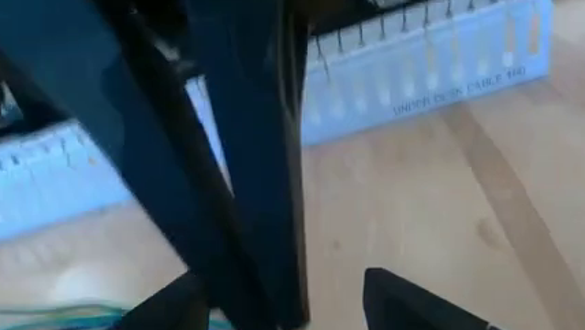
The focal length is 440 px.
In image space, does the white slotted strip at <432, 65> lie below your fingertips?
No.
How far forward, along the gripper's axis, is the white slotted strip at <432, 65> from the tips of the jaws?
Roughly 6.6in.
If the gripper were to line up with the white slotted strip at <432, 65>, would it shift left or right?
Right.
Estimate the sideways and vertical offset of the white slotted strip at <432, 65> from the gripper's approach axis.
Right 3.7in; up 1.9in.
